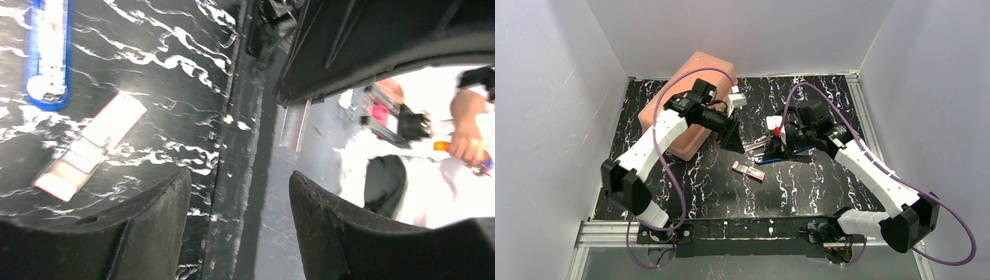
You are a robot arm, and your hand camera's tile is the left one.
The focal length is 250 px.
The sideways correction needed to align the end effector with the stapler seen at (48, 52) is 18.6 centimetres left.
